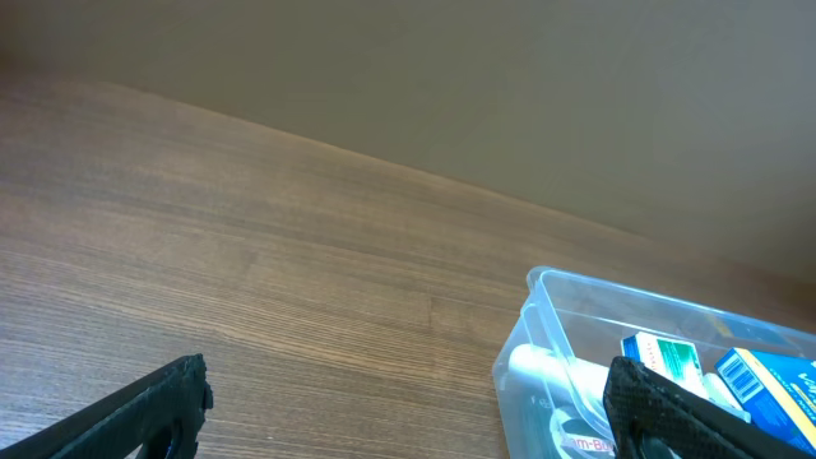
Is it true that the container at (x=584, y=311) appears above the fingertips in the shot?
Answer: Yes.
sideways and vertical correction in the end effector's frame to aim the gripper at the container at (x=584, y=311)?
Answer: Go 5.3in to the right and 4.8in down.
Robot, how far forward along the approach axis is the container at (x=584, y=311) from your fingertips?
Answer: Looks like 7.3in.
